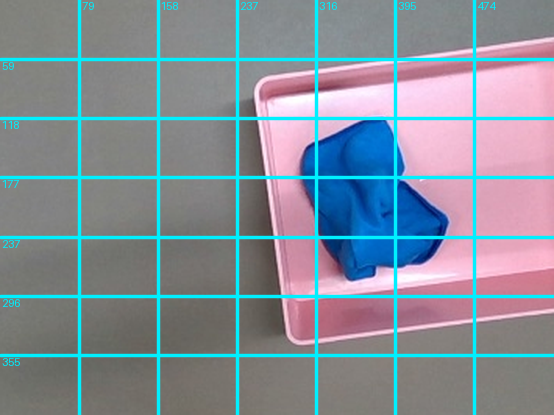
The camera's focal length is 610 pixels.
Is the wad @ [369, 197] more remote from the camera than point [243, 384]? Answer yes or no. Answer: no
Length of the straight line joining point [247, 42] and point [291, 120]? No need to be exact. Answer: 9 cm
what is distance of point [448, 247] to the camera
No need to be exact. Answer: 64 cm
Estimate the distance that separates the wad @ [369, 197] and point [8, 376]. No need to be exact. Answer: 43 cm
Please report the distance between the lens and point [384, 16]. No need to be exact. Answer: 60 cm
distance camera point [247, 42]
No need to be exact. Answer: 60 cm
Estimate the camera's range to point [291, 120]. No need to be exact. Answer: 62 cm
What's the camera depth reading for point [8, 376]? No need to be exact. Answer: 64 cm
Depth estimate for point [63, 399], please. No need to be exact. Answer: 65 cm
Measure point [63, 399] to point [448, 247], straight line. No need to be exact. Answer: 45 cm
